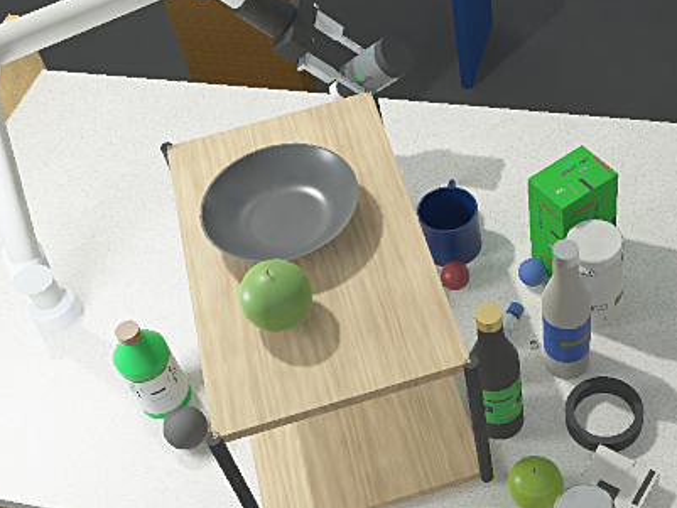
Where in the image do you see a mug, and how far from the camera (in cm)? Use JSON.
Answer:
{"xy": [446, 216], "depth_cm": 150.6}

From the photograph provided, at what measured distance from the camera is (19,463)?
139.1 cm

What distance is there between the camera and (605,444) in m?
1.223

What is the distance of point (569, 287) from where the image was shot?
1189 mm

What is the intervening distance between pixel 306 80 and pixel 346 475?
1.456 m

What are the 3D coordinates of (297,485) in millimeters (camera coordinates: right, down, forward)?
(-49, 285, 1276)

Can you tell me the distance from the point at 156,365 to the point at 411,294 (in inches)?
14.58

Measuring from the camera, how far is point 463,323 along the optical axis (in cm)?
140.2

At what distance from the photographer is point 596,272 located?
1261mm

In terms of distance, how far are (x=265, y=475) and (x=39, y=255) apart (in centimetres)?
44.5

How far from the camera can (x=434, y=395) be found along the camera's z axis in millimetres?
1320

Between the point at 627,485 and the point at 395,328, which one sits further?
the point at 627,485

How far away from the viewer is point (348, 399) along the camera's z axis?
1.059 metres

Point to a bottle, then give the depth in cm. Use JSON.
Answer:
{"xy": [149, 370], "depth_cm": 131.0}

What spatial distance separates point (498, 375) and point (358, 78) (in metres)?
0.516

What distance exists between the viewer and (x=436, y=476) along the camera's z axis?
1.247m

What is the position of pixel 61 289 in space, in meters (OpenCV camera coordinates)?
(-0.397, 0.051, 1.526)
